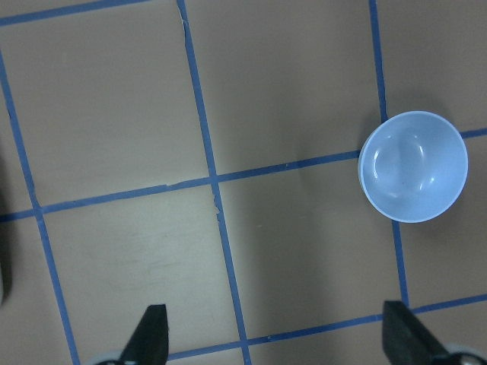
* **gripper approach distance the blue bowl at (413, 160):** 326 mm
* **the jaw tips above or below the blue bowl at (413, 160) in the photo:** below
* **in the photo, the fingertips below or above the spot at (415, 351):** above
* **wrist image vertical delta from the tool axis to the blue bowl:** 53 mm up
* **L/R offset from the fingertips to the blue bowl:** 212 mm right
